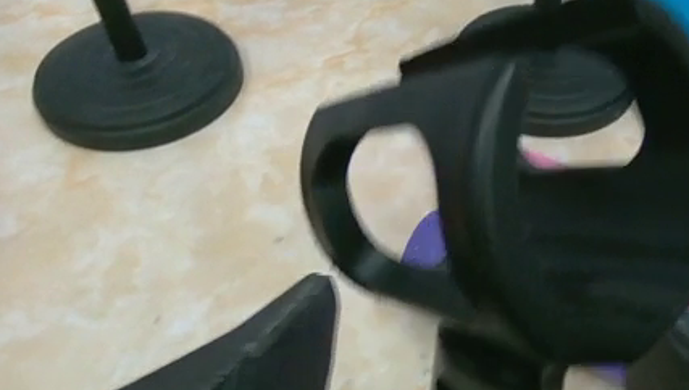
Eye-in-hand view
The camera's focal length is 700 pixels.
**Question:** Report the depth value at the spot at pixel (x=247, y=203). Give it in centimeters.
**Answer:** 36.3

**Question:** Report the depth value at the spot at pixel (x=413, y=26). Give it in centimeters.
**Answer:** 45.8

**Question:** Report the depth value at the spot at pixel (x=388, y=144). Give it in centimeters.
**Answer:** 38.3

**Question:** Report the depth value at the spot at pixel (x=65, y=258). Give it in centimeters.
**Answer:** 35.1

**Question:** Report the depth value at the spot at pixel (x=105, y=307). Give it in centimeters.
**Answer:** 32.8

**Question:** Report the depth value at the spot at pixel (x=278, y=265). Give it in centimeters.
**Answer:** 33.4

